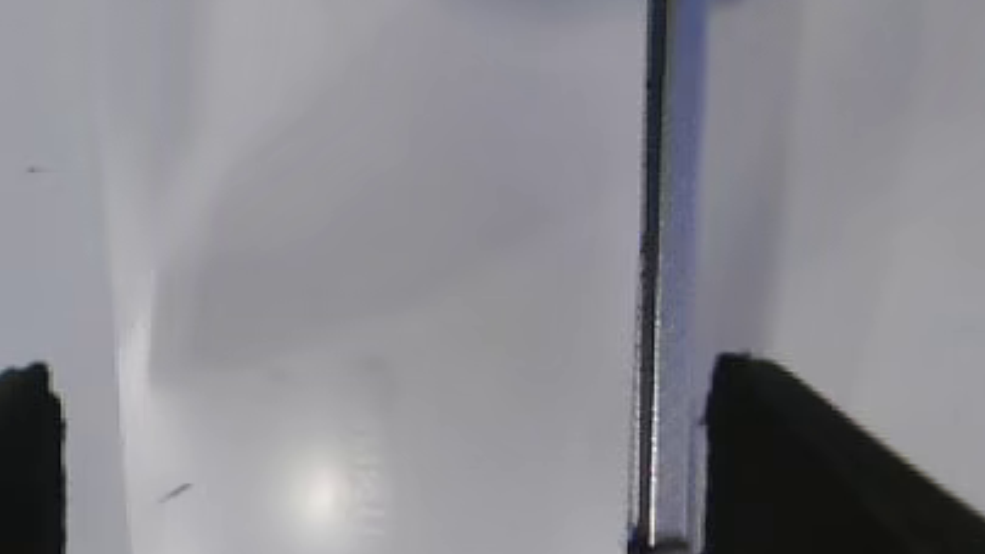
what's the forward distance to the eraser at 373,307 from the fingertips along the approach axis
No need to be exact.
Roughly 3 centimetres
